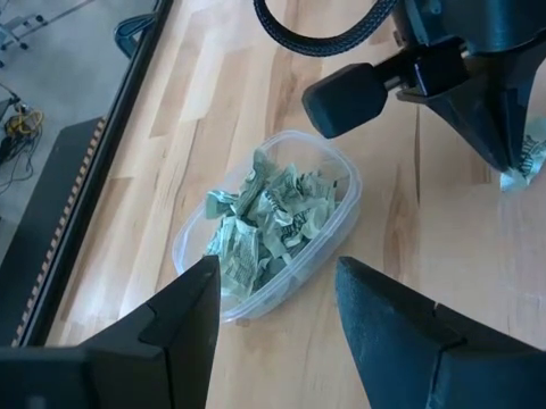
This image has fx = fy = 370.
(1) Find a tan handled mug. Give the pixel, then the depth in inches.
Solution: No tan handled mug in view, so I can't say.
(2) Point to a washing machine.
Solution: I don't see the washing machine anywhere in the frame.
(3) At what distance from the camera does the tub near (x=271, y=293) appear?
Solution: 9.3 inches
